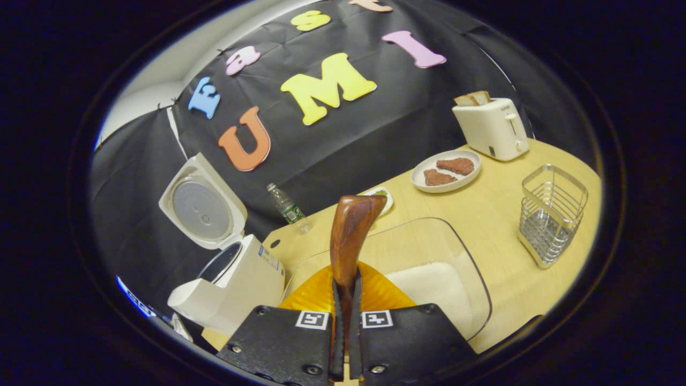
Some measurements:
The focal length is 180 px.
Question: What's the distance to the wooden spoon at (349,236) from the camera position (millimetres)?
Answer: 100 millimetres

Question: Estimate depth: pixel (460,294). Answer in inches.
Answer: 5.5 inches

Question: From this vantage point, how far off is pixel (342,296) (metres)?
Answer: 0.103 metres

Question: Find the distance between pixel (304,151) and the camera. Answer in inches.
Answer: 27.7 inches

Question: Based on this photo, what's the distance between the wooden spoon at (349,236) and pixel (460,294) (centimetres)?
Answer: 18.0 centimetres

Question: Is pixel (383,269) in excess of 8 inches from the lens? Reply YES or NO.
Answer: YES

